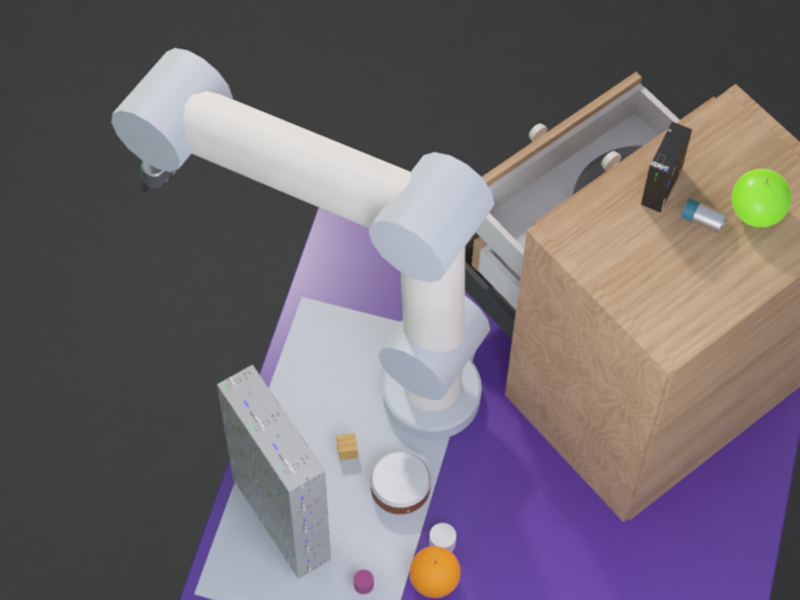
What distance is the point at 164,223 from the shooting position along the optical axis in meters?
3.566

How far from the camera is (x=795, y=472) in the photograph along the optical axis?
331.0 centimetres

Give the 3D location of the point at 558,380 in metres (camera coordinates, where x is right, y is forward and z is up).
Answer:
(0.213, 2.433, -0.108)

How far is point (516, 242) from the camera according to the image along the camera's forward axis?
2.369 m

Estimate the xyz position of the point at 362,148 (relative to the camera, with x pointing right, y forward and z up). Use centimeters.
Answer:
(-7.6, 365.9, 30.6)

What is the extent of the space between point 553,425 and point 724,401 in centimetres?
25.8

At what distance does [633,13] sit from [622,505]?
5.304 ft

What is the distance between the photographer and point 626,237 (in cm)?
223.7

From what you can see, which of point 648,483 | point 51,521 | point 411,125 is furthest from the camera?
point 411,125

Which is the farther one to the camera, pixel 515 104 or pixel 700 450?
pixel 515 104

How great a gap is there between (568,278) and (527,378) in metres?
0.332

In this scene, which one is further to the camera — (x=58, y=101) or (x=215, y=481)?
(x=58, y=101)

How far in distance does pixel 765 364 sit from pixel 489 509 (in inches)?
17.18

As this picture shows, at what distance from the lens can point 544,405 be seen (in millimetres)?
2527

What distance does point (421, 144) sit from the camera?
3.665 metres

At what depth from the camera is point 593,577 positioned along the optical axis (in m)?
2.492

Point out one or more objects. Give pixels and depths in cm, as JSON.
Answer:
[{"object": "box", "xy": [666, 166], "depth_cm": 218.5}, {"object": "cylinder", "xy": [363, 581], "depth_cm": 246.1}]

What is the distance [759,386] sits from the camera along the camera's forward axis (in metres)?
2.478
